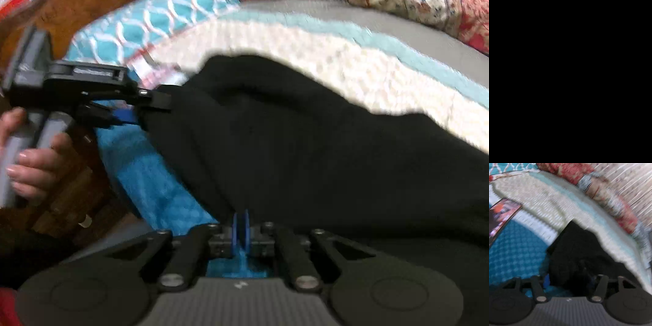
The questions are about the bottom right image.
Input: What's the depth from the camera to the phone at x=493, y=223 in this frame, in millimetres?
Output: 139mm
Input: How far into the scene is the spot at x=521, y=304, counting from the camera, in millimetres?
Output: 48mm
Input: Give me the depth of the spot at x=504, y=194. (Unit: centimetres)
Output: 19.3cm
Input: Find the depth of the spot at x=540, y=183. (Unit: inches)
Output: 13.7in
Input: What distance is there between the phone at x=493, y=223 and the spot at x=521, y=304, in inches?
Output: 6.9in
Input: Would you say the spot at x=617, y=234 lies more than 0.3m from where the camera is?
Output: yes
